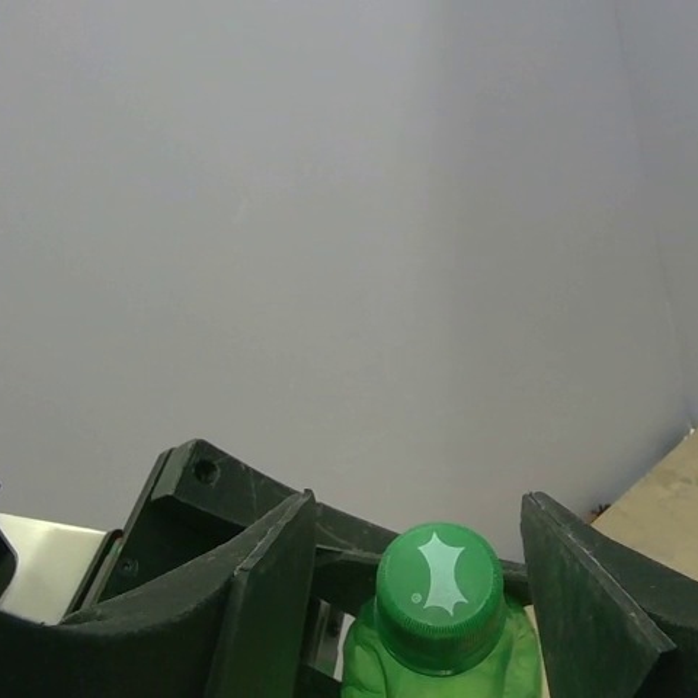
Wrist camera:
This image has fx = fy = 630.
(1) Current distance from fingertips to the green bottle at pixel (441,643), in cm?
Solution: approx. 2.9 centimetres
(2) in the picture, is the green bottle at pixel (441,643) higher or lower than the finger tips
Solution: lower
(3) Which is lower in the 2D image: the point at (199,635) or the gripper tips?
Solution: the point at (199,635)
